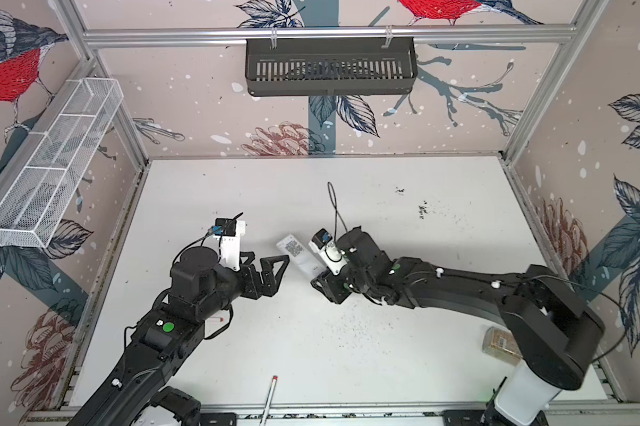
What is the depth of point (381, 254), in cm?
71.2
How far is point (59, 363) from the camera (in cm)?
88.1
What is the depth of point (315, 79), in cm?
109.5
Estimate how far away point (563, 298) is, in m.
0.49
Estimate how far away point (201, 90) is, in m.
1.12
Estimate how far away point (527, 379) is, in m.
0.55
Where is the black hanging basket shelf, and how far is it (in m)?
(274, 67), 0.977 m
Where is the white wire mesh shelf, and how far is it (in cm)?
(71, 129), 88.3 cm
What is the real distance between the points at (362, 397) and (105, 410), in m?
0.51
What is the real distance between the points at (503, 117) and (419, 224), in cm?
44.5
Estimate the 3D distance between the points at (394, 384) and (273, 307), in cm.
31.5
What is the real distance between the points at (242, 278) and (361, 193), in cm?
56.6
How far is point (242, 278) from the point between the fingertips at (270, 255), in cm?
10.2
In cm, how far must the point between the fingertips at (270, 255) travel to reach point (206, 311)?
18.8
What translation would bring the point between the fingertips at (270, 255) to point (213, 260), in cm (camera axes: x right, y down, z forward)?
-7.1, -2.4, -17.9
